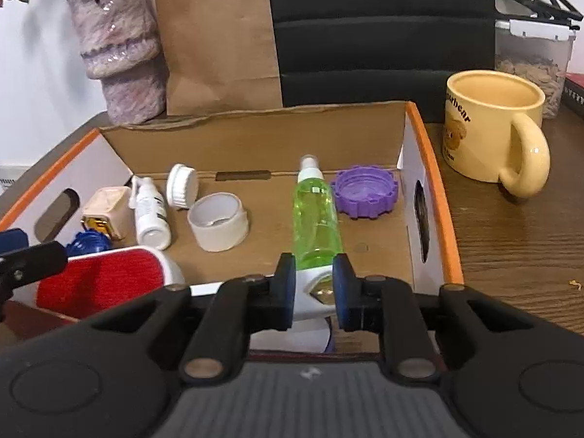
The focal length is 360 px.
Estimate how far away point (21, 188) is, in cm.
41.6
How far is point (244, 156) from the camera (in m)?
0.344
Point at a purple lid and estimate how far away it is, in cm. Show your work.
Position in the image: (363, 191)
Endpoints: (333, 192), (397, 192)
Size in the image = 397 - 333 = 64 px
Actual size ~ 5.1 cm
Depth = focal length * actual size / size in the image = 360 * 5.1 / 64 = 28.7 cm
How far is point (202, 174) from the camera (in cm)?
36.2
